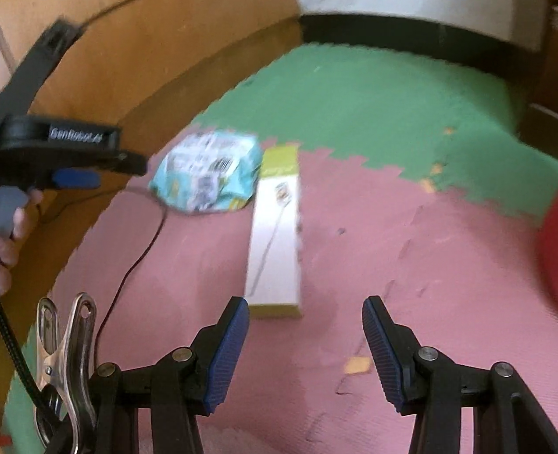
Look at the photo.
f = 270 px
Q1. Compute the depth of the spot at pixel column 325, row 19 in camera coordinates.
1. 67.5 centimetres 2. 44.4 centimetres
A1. 1

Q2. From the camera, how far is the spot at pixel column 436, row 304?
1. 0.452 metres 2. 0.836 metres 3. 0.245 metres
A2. 3

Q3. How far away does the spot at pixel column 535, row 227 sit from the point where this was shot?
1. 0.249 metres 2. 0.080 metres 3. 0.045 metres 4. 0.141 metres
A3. 1

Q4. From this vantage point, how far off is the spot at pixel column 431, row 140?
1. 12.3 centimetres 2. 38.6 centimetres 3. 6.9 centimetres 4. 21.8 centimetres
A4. 2

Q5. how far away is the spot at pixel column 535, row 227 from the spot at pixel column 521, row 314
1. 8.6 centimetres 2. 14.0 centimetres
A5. 2

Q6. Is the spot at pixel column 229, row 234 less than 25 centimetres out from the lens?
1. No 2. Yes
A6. 1

